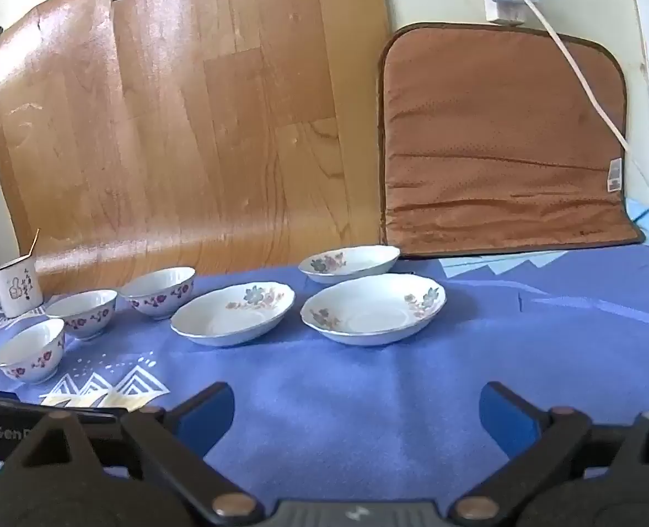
**What's the as-the-crow-flies distance from the brown cushion @ (502, 145) to the white enamel mug @ (12, 286)?
[A] 449 mm
[B] 789 mm**
[B] 789 mm

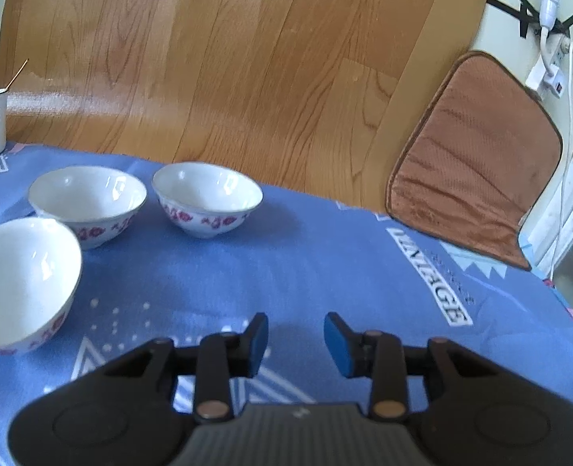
**What's the as-the-crow-flies distance from the brown cushion @ (474, 159) to the surface at (160, 272)?
[A] 786 mm
[B] 490 mm**
[B] 490 mm

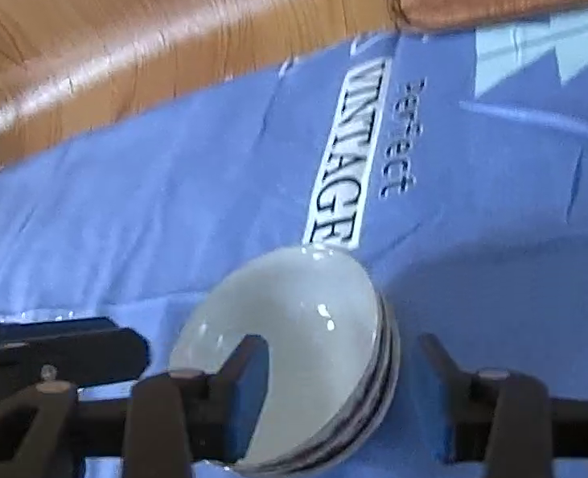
**What's the as-the-crow-flies distance from the surface at (318, 241) to the surface at (95, 154)?
[A] 323 mm
[B] 156 mm
[C] 75 mm
[D] 36 mm**
[A] 323 mm

